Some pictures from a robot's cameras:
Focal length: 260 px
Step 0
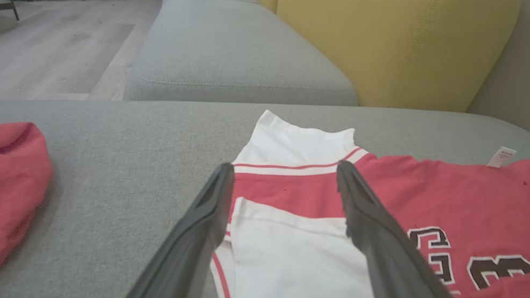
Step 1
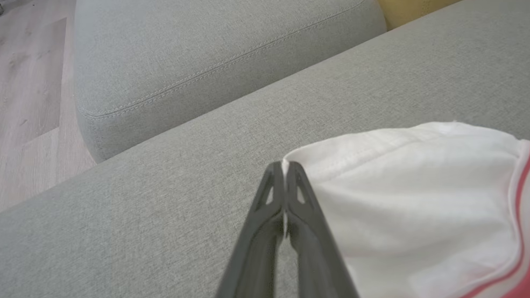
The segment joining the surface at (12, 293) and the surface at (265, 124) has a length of 220 millimetres.
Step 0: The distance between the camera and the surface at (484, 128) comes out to 476 millimetres.
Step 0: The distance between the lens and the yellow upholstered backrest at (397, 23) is 586 millimetres.
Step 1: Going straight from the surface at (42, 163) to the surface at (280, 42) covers 885 millimetres.
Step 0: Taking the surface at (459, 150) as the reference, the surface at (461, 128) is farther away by 80 millimetres.
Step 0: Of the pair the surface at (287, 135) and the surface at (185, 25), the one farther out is the surface at (185, 25).
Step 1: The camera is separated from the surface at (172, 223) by 187 millimetres.
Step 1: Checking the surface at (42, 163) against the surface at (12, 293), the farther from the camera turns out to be the surface at (42, 163).
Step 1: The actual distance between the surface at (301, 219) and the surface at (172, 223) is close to 136 millimetres.
